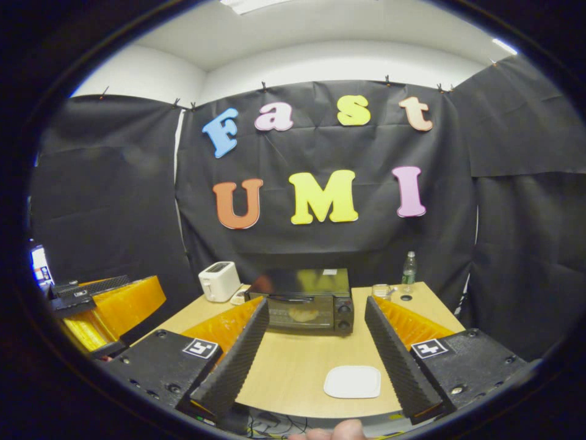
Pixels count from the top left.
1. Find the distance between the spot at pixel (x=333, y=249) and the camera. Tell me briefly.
Somewhere near 102.5 centimetres.
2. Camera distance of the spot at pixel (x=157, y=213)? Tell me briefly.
Estimated at 92.6 centimetres.
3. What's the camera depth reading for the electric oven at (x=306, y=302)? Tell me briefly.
Roughly 53.0 centimetres from the viewpoint.
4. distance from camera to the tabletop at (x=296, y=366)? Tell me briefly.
39.1 centimetres, roughly.
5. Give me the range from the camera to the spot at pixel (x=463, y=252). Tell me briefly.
About 82.6 centimetres from the camera.
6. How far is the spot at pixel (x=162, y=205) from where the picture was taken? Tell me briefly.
96.0 centimetres or so.
